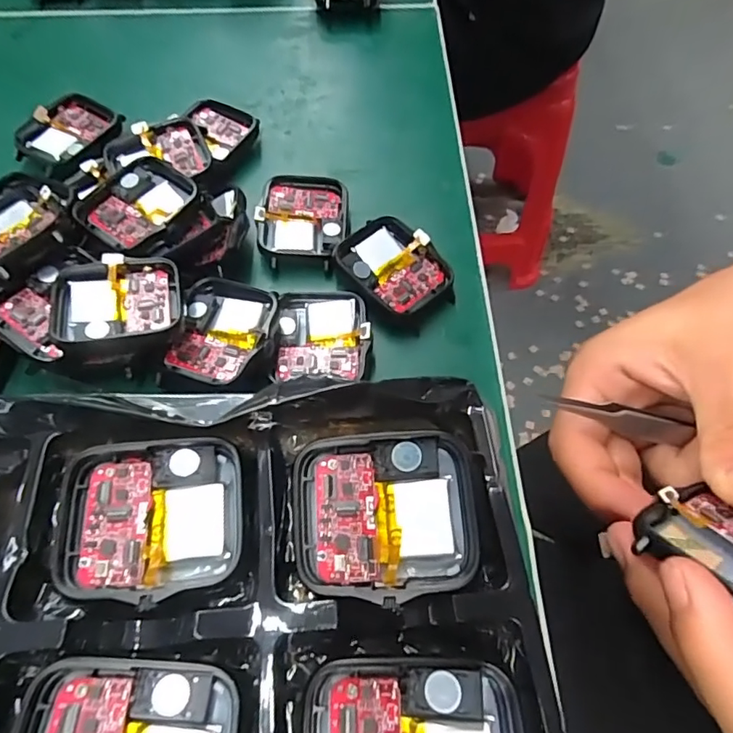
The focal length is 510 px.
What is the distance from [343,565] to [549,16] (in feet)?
2.38

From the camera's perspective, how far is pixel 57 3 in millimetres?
319

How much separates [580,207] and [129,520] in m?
1.34

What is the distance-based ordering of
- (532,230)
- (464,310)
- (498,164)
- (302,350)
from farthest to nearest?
(498,164) → (532,230) → (464,310) → (302,350)

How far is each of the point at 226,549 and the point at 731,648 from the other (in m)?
0.12

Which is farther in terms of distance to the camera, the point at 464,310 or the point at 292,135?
the point at 292,135

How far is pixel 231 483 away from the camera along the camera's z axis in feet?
0.42

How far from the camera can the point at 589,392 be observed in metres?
0.19

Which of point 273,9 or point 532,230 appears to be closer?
point 273,9

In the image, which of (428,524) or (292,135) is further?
(292,135)

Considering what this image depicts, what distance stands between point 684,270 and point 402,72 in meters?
1.09

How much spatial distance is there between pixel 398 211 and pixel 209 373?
11.8 centimetres

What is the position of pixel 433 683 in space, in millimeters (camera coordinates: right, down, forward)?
(13, 64, 100)

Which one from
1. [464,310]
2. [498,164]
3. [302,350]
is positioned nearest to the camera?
[302,350]

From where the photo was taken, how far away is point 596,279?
113.2cm

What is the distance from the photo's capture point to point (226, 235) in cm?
20.8

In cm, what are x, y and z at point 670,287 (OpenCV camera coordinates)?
(64.4, -16.5, 112.6)

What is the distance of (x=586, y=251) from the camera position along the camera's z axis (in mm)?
1179

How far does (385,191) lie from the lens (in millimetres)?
246

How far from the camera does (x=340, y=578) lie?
0.12 m

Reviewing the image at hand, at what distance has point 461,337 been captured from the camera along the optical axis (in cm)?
20.6

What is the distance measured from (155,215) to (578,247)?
45.24 inches

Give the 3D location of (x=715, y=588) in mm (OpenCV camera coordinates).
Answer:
(82, 53, 121)
